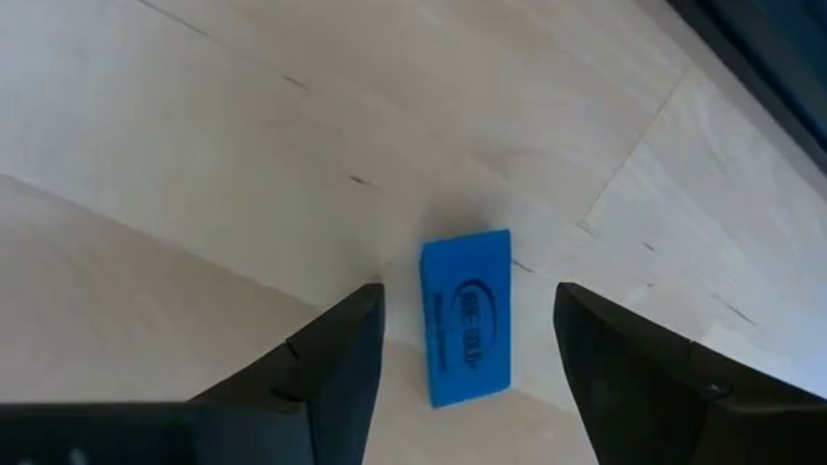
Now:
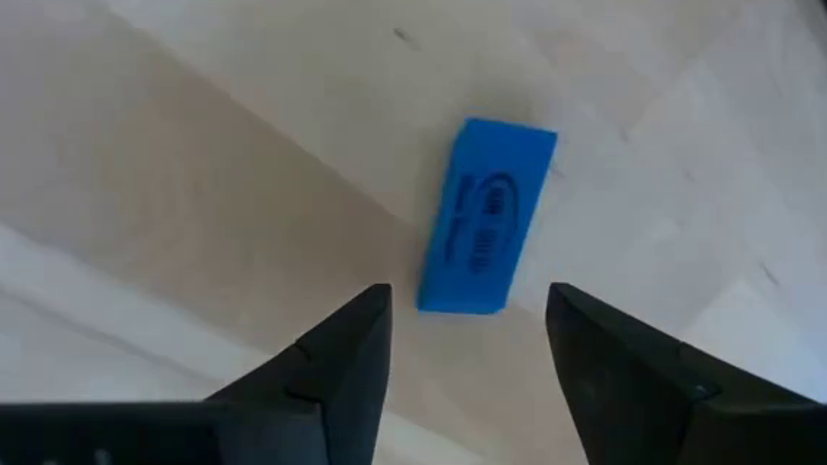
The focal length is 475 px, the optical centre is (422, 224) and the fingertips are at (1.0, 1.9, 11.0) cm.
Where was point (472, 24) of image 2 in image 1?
[416, 159]
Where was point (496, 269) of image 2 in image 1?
[491, 358]
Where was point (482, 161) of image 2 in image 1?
[449, 276]
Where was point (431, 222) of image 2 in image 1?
[423, 337]
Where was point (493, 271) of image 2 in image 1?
[489, 360]
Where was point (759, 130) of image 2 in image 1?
[707, 197]
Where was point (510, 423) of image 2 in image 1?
out of view
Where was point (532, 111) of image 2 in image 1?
[487, 220]
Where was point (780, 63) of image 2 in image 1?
[713, 137]
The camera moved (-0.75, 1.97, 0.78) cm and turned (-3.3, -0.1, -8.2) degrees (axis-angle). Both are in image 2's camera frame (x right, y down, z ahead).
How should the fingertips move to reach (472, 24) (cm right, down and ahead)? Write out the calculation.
Same point in image 1: (416, 159)
Lens distortion: small
Without the rotation = (416, 159) rotated by (3.3, 0.1, 8.2) degrees = (428, 131)
Disparity in y = 131 − 24 = 107 px
Pixels from centre = 131 − 224 = -93 px
Depth = (focal length × move down − pixels from centre × move ahead) / disparity = (475 × 1.97 − (-93) × 0.78) / 107 = (935.75 − (-72.54)) / 107 = 1008.29 / 107 = 9.4 cm
Right of the camera = (x − centre x) × depth / focal length = (472 − 422) × 9.4 / 475 = 1.0 cm
Down from the camera = (y − centre y) × depth / focal length = (24 − 224) × 9.4 / 475 = -4.0 cm
From the fingertips = (right, down, depth) − fingertips = (1.0, -4.0, 9.4) − (1.0, 1.9, 11.0) = (0.0, -5.9, -1.6) cm
If I closed now, would that point be between the fingertips? no
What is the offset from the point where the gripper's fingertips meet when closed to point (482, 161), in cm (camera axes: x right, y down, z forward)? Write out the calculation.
Same point in image 1: (449, 276)
Lens distortion: small
Without the rotation = (449, 276) rotated by (3.3, 0.1, 8.2) degrees = (444, 252)
Disparity in y = 252 − 161 = 91 px
Pixels from centre = 252 − 224 = 28 px
Depth = (focal length × move down − pixels from centre × move ahead) / disparity = (475 × 1.97 − 28 × 0.78) / 91 = (935.75 − 21.84) / 91 = 913.91 / 91 = 10.0 cm
Right of the camera = (x − centre x) × depth / focal length = (482 − 422) × 10.0 / 475 = 1.3 cm
Down from the camera = (y − centre y) × depth / focal length = (161 − 224) × 10.0 / 475 = -1.3 cm
From the fingertips = (right, down, depth) − fingertips = (1.3, -1.3, 10.0) − (1.0, 1.9, 11.0) = (0.3, -3.2, -1.0) cm
If I closed now, would that point be between the fingertips? no
